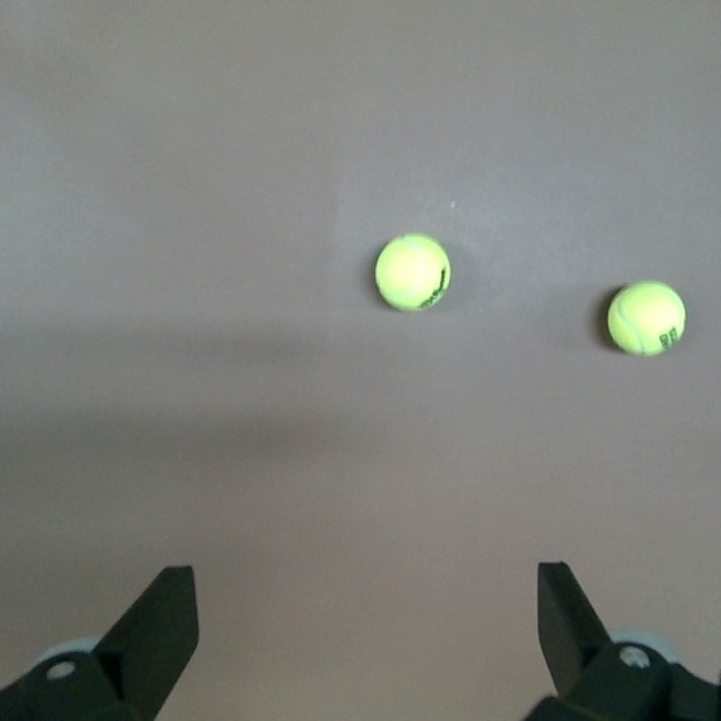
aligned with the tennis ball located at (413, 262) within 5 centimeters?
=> no
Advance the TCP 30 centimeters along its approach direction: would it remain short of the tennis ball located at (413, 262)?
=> yes
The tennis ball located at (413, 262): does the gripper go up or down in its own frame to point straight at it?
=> up
